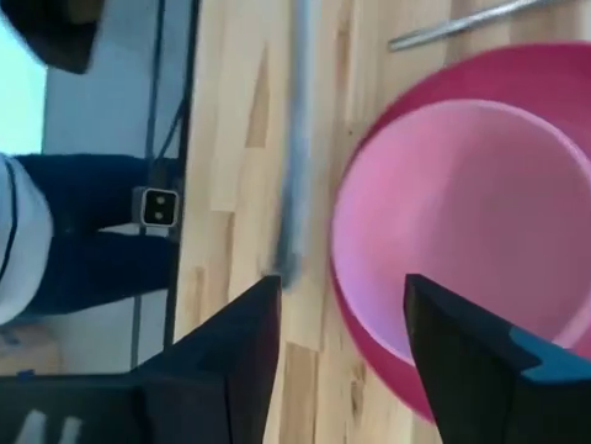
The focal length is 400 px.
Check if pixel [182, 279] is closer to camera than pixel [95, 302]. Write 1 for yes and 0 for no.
1
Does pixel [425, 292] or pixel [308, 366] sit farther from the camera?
pixel [308, 366]
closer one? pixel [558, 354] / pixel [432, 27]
pixel [558, 354]
